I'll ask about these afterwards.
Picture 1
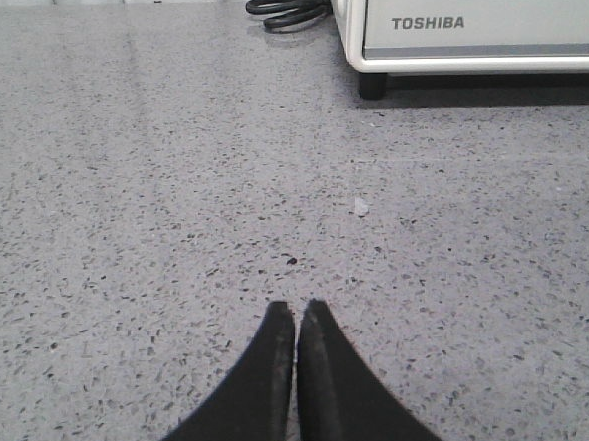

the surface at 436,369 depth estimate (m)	0.158
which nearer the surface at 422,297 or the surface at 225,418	surface at 225,418
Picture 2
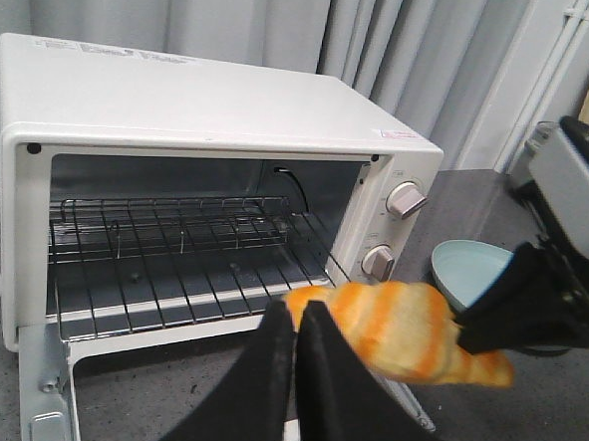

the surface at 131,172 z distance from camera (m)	0.555
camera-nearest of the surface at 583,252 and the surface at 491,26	surface at 583,252
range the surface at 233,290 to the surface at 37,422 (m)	0.193
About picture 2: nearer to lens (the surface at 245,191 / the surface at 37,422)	surface at 37,422
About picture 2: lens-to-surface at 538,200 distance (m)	0.267
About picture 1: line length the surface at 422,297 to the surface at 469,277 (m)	0.022
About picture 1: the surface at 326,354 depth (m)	0.084
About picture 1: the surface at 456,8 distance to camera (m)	0.265
